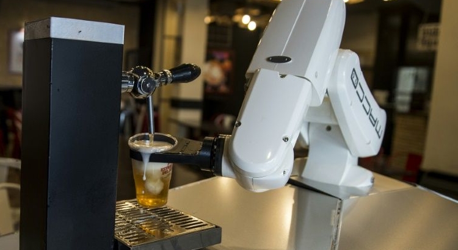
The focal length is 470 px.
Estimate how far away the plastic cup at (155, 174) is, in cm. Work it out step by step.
Endpoints: (152, 133), (152, 207)
Actual size ≈ 13.7 cm
Apparent size = 207 − 133 = 74 px
Distance from the camera = focal length × actual size / apparent size = 470 × 13.7 / 74 = 87.0 cm
